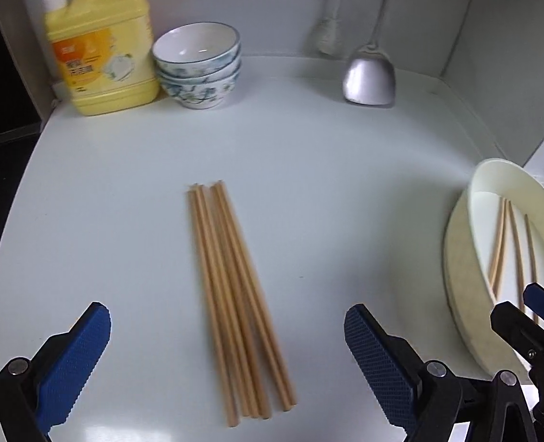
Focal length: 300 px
<question>Which is farther from the spot the photo was taken from, pixel (52, 326) or pixel (359, 78)?</question>
<answer>pixel (359, 78)</answer>
<question>How far away does pixel (213, 364) sit from the point where this was shot in meters?</question>
<answer>0.22</answer>
<question>For this image, is pixel (112, 265) less than 0.33 meters away from the camera?</question>
<answer>yep</answer>
<question>How far into the scene is pixel (226, 340), counting from the camera in meters?</question>
<answer>0.23</answer>
<question>Give me the depth of pixel (352, 218). I need it in meters.</question>
<answer>0.32</answer>
<question>Need depth of pixel (166, 13) from the camera. I need it in meters.</question>
<answer>0.33</answer>
<question>Pixel (226, 340) is how far from pixel (112, 265) in meters?</question>
<answer>0.13</answer>
